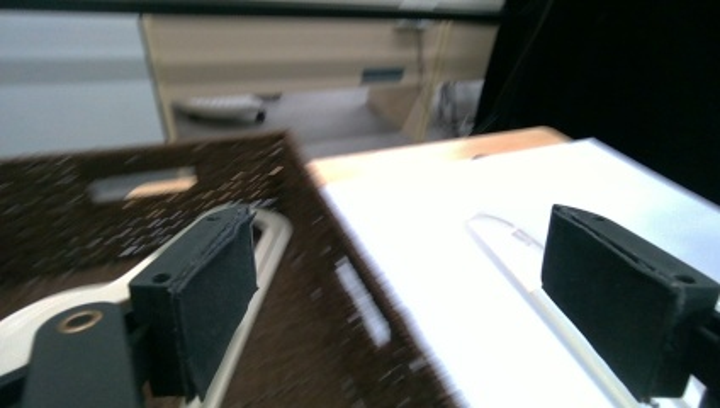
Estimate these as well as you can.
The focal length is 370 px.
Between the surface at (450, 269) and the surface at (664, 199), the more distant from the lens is the surface at (664, 199).
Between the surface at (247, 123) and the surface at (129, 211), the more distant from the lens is the surface at (247, 123).
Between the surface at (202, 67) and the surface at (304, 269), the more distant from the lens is the surface at (202, 67).
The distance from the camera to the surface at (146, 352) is 6.3 cm.
